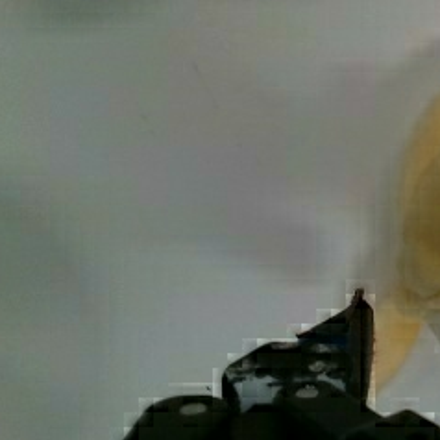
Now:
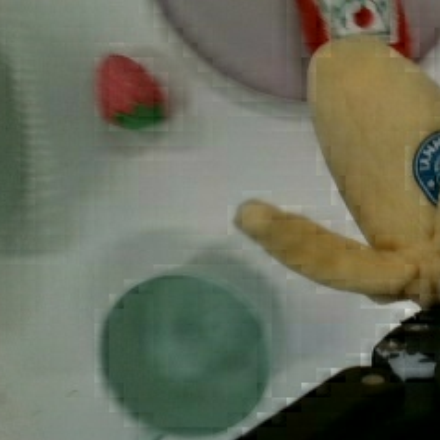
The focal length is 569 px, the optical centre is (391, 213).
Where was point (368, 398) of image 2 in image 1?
on the gripper
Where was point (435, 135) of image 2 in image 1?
moved
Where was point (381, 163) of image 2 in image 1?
moved
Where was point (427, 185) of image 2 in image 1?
moved
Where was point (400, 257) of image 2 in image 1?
moved
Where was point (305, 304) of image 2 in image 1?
out of view
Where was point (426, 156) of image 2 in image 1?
moved
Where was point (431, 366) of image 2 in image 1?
on the gripper
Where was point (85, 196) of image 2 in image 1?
out of view
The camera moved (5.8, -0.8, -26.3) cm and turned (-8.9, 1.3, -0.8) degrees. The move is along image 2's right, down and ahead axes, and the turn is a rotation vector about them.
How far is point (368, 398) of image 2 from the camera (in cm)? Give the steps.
In image 1: it moves with the camera, so can't triangulate
Estimated depth ≈ 10.0 cm
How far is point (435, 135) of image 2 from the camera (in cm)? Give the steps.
In image 1: it moved, so can't triangulate
Estimated depth ≈ 17.2 cm
